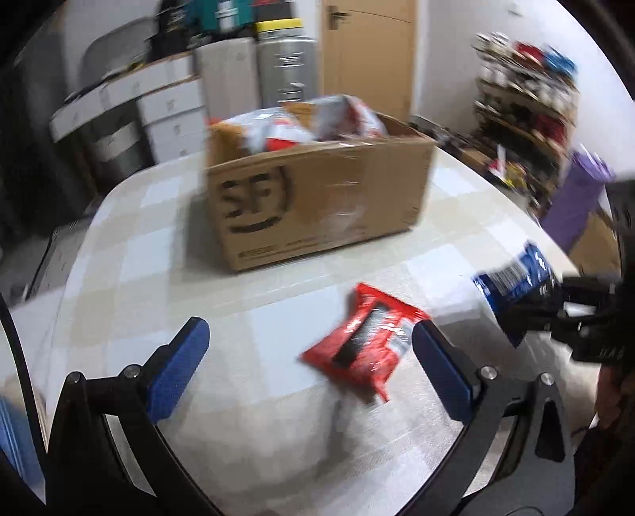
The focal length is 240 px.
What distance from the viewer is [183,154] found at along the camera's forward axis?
1.319m

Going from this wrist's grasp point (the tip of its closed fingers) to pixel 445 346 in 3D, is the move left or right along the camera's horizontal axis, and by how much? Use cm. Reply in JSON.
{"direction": "right", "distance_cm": 5.1}

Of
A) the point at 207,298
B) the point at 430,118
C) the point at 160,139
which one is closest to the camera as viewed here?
the point at 207,298

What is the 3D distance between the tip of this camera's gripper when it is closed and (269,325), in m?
0.062

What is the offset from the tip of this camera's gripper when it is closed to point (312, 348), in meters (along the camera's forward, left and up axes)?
(0.025, 0.000, -0.032)

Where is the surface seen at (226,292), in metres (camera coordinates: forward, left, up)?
(0.200, 0.075, -0.036)

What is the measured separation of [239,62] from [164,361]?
1533 millimetres

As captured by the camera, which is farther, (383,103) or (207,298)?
(383,103)

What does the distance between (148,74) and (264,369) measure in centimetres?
159.1

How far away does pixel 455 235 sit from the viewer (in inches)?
9.74

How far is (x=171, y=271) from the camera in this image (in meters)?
0.216

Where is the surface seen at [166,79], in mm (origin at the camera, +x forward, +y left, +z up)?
(948, 846, 988)

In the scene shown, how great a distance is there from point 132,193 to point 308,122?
0.347 meters

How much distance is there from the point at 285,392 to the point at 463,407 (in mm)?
118

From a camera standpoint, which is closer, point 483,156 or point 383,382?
point 383,382

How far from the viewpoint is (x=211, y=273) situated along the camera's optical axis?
215 millimetres

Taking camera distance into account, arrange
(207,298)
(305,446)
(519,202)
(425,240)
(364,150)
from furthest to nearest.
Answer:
1. (519,202)
2. (425,240)
3. (207,298)
4. (364,150)
5. (305,446)

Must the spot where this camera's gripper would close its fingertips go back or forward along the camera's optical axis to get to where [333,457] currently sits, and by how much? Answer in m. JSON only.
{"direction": "back", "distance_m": 0.023}

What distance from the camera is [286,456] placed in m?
0.109

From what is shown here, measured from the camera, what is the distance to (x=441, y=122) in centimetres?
200.3

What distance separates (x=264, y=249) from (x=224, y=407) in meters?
0.129

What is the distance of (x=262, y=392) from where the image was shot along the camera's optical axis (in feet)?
0.461

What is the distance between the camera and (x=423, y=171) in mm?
192

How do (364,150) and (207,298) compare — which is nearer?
(364,150)

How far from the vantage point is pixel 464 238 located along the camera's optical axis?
24.3cm

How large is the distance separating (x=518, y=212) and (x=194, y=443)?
1.611ft

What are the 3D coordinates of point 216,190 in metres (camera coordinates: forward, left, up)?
(0.153, 0.065, 0.041)
